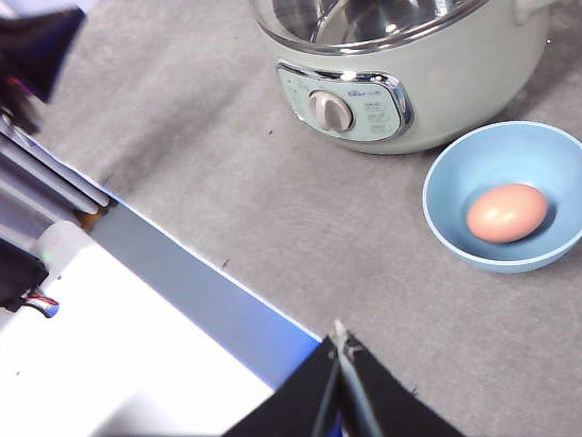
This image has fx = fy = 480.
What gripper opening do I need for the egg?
About 5.8 centimetres
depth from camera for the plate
About 37.8 centimetres
